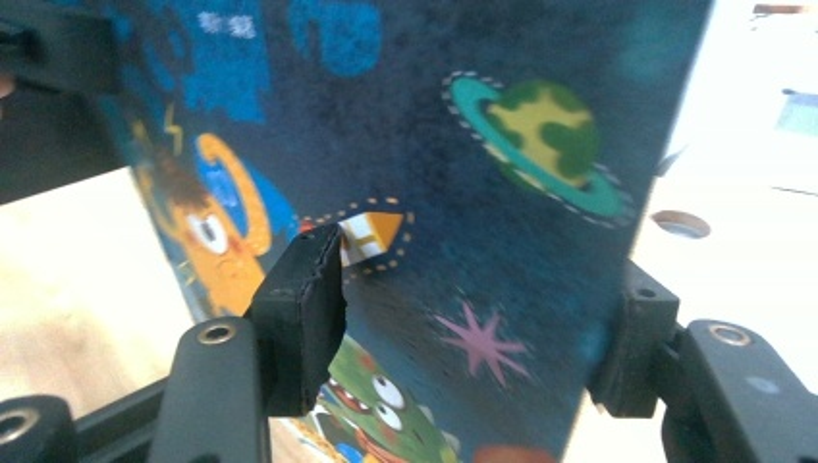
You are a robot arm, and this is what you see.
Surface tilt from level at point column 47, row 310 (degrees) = 0
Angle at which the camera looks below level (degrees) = 34
